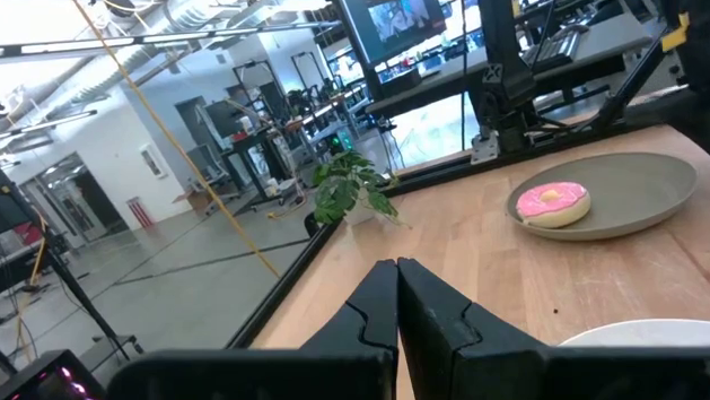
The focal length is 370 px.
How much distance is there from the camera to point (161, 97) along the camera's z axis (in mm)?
5016

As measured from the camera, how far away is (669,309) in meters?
0.287

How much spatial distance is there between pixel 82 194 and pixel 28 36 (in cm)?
205.7

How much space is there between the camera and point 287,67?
5178 mm

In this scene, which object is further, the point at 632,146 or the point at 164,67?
the point at 164,67

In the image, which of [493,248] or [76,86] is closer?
[493,248]

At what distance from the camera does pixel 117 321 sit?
10.785ft

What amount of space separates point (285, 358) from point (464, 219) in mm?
565

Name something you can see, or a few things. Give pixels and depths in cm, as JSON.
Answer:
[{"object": "pink donut", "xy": [550, 205], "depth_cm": 44.2}]

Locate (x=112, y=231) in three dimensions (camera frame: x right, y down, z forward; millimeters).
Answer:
(-3501, 448, 5249)

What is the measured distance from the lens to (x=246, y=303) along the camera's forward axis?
2.605 m

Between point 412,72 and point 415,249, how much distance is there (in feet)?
2.886

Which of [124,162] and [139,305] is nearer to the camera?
[139,305]

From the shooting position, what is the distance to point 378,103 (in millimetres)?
1290

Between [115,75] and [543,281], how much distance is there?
600.0cm

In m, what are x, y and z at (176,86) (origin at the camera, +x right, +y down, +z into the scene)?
(-2.466, -1.567, 5.053)

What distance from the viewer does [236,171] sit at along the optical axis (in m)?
5.066

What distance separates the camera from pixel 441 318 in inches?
2.69
